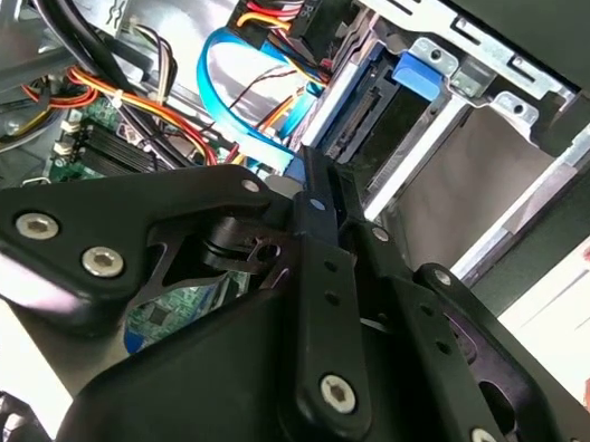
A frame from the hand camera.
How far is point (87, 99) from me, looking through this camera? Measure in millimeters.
Roughly 286 millimeters
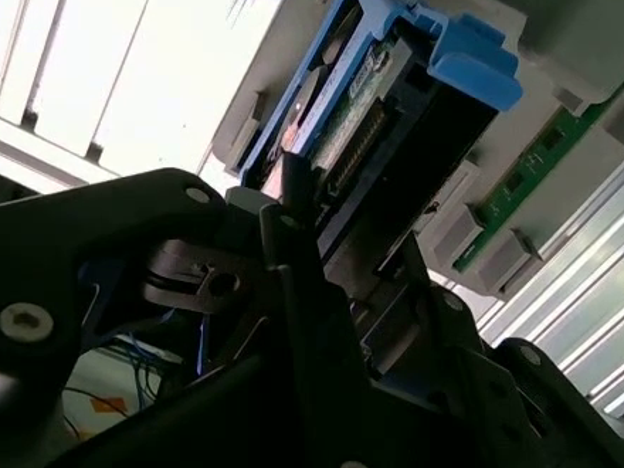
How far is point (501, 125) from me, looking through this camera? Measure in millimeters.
Roughly 312 millimeters
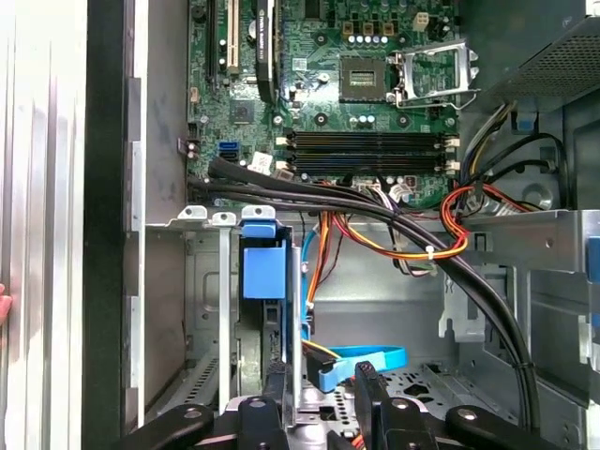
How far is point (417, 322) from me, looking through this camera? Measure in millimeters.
Roughly 351 millimeters
